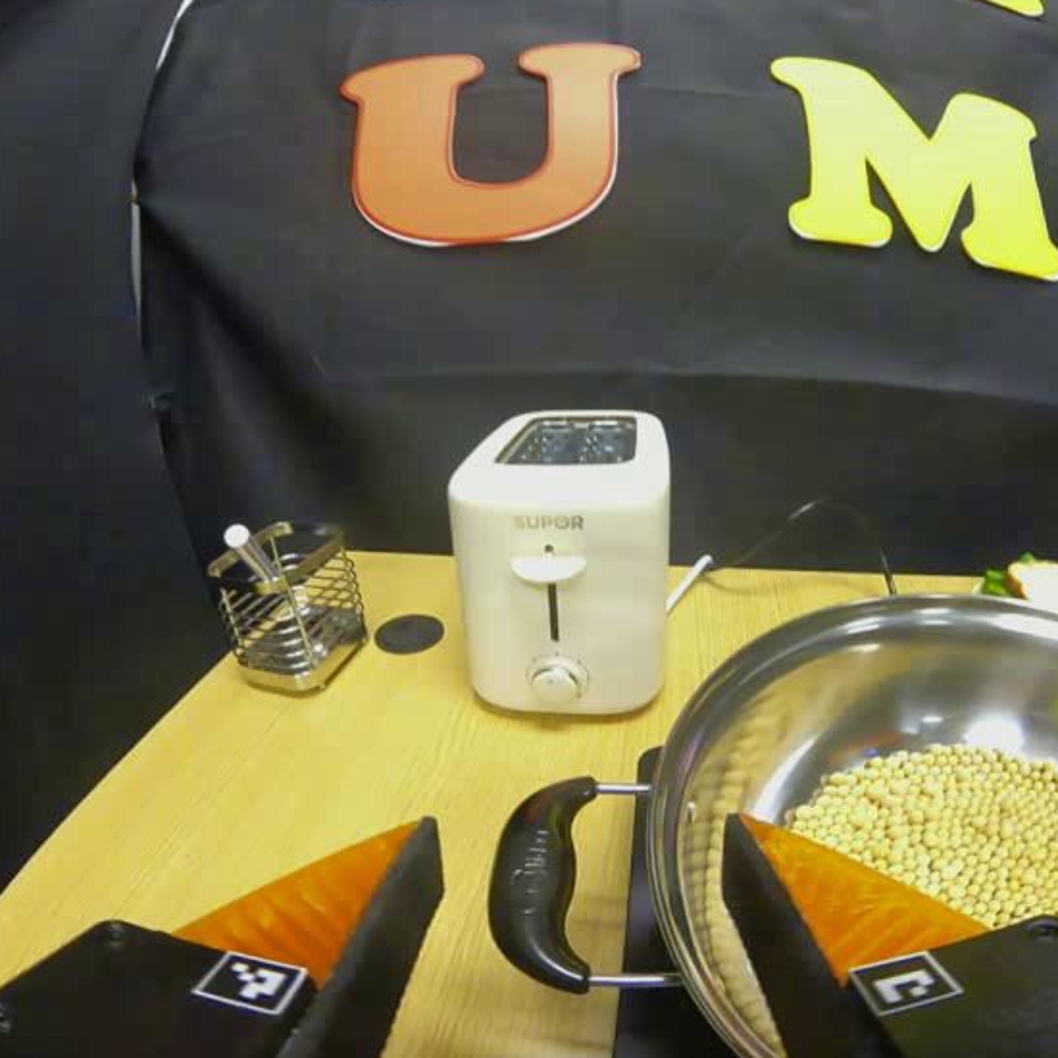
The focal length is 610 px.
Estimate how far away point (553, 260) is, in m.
0.514
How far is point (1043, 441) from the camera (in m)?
0.541
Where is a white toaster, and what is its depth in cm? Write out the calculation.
Pixel: (564, 481)
Edges: (456, 562), (668, 562)
Size in the image = 668 - 456 = 212 px
Physical size: about 10.7 cm
Depth = focal length * physical size / size in the image = 610 * 10.7 / 212 = 30.8 cm
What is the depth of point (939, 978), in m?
0.060
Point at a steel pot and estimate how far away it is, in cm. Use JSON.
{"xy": [887, 674], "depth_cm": 24.9}
